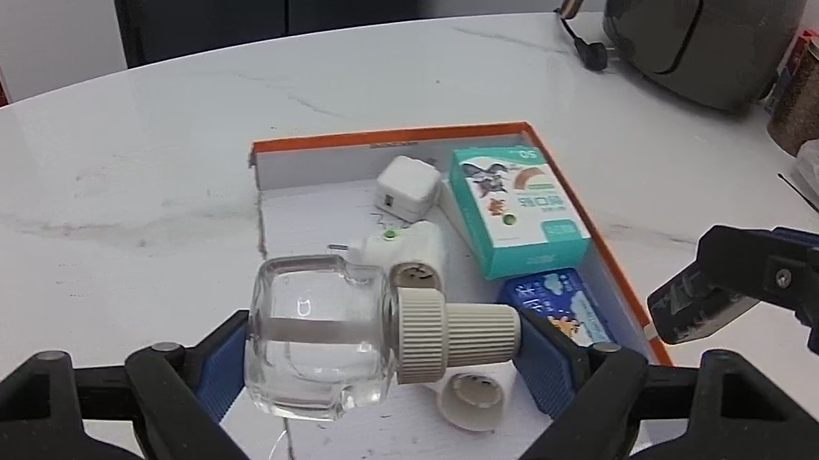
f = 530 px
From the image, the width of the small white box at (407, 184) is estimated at 4.5 cm.
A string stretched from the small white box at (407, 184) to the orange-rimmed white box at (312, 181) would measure 7.9 cm.
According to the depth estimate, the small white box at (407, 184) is 39.3 cm from the camera.
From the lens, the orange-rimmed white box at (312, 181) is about 42.0 cm away.
